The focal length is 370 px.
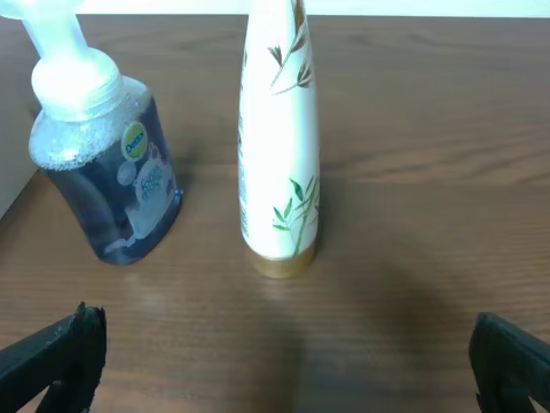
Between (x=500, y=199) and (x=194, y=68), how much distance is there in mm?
350

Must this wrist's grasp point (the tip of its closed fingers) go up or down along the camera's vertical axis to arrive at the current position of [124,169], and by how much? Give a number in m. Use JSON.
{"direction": "up", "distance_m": 0.056}

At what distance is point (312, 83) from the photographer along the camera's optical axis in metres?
0.166

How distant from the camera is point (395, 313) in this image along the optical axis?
229 millimetres

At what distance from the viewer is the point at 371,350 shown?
8.43 inches

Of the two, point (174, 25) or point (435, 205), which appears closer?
point (435, 205)

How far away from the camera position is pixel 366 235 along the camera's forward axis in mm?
269

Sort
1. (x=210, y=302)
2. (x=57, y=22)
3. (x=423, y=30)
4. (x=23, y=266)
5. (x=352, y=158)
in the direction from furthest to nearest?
(x=423, y=30), (x=352, y=158), (x=23, y=266), (x=210, y=302), (x=57, y=22)

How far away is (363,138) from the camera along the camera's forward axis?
345 mm

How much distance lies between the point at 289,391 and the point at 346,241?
109mm

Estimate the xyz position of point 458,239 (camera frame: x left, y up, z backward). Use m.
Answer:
(-0.134, -0.024, -0.265)

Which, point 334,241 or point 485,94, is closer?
point 334,241

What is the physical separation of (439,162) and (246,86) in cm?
22.0

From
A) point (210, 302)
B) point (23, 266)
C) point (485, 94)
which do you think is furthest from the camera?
point (485, 94)

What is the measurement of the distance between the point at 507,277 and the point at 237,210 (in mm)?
195

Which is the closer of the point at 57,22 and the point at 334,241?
the point at 57,22

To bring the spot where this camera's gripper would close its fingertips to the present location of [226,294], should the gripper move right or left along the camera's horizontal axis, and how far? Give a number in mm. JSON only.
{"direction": "left", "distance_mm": 34}

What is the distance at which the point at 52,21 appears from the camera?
0.169 metres

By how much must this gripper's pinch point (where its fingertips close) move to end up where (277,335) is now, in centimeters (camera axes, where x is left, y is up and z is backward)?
(0.1, -4.2, -12.7)

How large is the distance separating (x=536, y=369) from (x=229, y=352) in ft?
0.571

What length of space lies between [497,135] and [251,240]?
0.267 m

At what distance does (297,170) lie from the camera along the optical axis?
0.185m

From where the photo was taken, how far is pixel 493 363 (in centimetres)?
8.4

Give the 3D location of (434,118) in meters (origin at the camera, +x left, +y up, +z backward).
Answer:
(-0.159, 0.087, -0.363)

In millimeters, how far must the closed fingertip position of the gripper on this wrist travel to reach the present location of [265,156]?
103

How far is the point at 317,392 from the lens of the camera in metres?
0.200

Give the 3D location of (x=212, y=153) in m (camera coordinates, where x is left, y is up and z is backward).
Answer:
(0.055, 0.048, -0.335)
